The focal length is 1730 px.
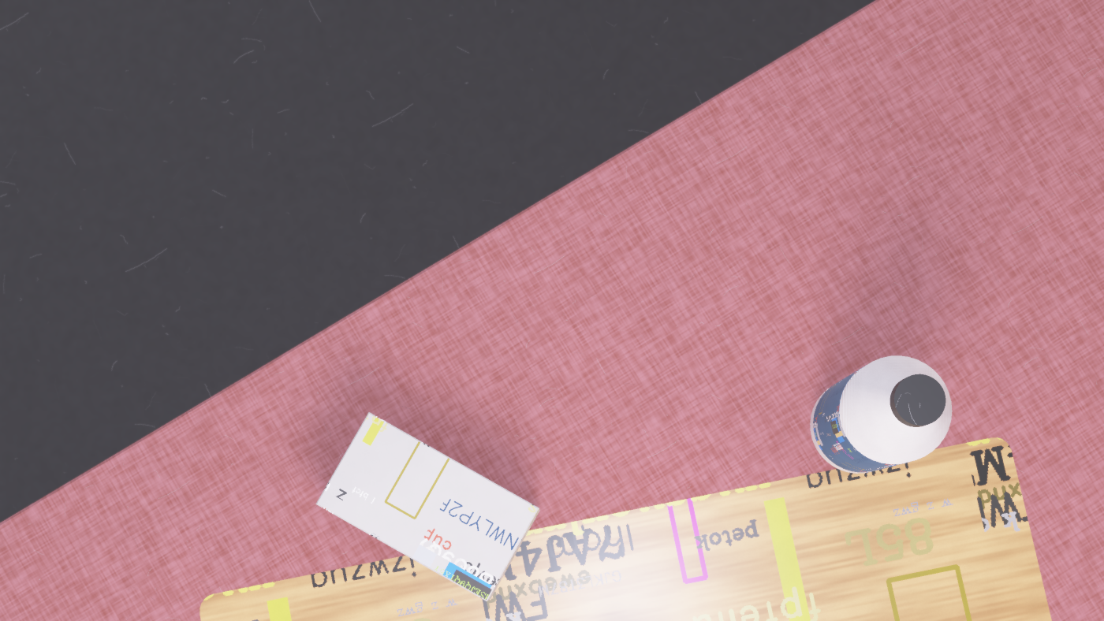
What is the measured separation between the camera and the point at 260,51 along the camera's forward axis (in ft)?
7.297

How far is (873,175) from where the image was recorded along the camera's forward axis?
1233 mm

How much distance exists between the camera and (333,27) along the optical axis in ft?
7.311

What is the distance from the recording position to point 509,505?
112.6 cm

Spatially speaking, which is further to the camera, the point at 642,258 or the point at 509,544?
the point at 642,258

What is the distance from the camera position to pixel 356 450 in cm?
113.1

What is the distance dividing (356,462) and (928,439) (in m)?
0.366

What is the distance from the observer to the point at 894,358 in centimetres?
106.3

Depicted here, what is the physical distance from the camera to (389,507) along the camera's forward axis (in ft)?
3.692

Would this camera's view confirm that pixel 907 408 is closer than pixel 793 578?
Yes

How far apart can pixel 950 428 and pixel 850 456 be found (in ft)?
0.407

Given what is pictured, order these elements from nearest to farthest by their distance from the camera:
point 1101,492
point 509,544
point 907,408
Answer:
point 907,408
point 509,544
point 1101,492

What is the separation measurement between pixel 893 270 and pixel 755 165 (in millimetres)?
123

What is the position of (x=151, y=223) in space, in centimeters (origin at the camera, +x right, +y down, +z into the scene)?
(-50.8, -11.1, 219.2)

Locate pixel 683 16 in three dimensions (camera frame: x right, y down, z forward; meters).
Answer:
(0.169, -0.380, 2.231)

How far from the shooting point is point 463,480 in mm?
1128

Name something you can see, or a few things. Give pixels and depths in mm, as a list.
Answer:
- box (428, 507): 1126 mm

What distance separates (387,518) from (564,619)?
15.3 centimetres
